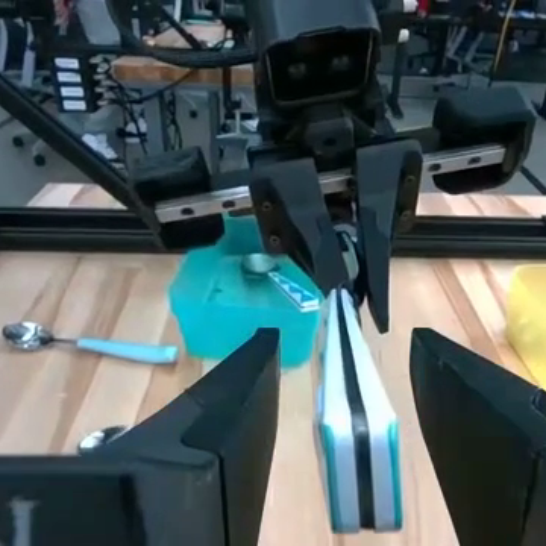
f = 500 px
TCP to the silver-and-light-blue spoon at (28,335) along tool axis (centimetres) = 28.1
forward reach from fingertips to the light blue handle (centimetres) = 27.1
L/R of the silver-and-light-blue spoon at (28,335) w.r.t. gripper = left
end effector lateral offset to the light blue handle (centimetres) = left by 15.8
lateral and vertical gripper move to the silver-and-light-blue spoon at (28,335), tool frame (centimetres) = left by 25.4, then down by 14.6
